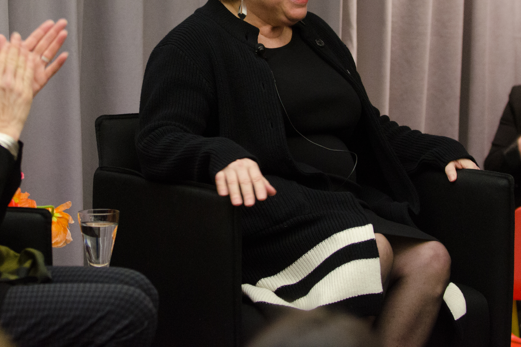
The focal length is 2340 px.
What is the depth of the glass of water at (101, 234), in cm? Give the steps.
Endpoints: (98, 208), (98, 266)
True span ≈ 11.3 cm
Span in the image = 266 − 208 = 58 px
Distance = focal length × true span ÷ span in the image = 2340 × 11.3 ÷ 58 = 455.9 cm
